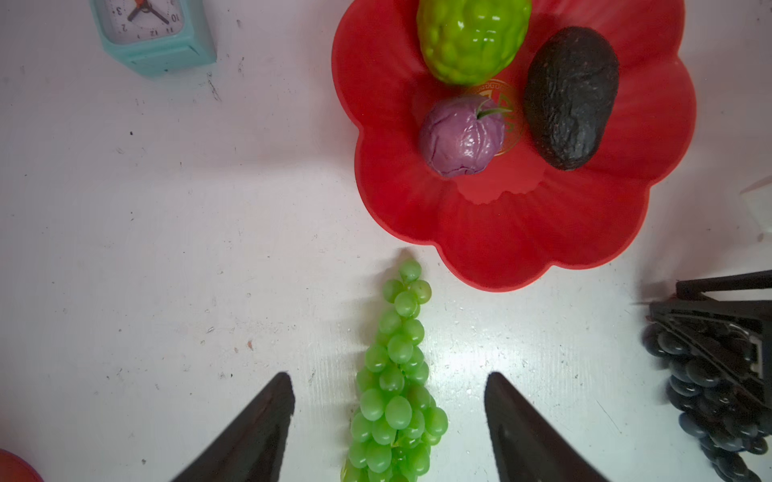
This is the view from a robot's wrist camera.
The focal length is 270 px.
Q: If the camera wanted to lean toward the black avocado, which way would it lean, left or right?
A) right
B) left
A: A)
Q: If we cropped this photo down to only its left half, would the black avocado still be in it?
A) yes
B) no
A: B)
